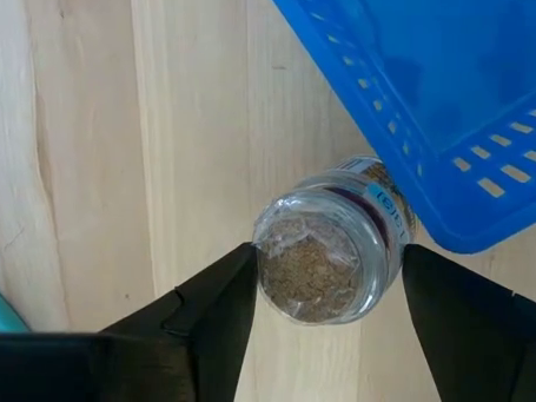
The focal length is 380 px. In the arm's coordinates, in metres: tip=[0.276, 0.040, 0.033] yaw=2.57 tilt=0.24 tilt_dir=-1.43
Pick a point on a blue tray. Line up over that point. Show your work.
Blue tray: at (527, 84)
Where the gripper would land: (329, 260)
Error right in the image: about 0.065 m
Error up in the image: about 0.052 m
Image right, in the arm's axes = (cos(yaw), sin(yaw)) = (cos(2.57), sin(2.57)) = (-0.841, 0.541)
Image up, in the arm's axes = (-sin(yaw), cos(yaw)) = (-0.541, -0.841)
Move = error right * image right + error up * image up = 0.065 * (-0.841, 0.541) + 0.052 * (-0.541, -0.841) = (-0.083, -0.009) m
Target = tip + move = (0.276, 0.040) + (-0.083, -0.009) = (0.193, 0.031) m
Length of the move = sqrt((-0.083)^2 + (-0.009)^2) = 0.083 m
Lined up already (within 0.02 m)? 0.083 >= 0.02, so no
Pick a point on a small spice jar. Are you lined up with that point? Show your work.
Small spice jar: at (325, 255)
Where the gripper would land: (329, 260)
Error right in the image: about 0.001 m
Error up in the image: about 0.006 m
Image right, in the arm's axes = (cos(yaw), sin(yaw)) = (cos(2.57), sin(2.57)) = (-0.841, 0.541)
Image up, in the arm's axes = (-sin(yaw), cos(yaw)) = (-0.541, -0.841)
Move = error right * image right + error up * image up = 0.001 * (-0.841, 0.541) + 0.006 * (-0.541, -0.841) = (-0.004, -0.005) m
Target = tip + move = (0.276, 0.040) + (-0.004, -0.005) = (0.272, 0.035) m
Length of the move = sqrt((-0.004)^2 + (-0.005)^2) = 0.006 m
Lined up (within 0.02 m)? 0.006 < 0.02, so yes
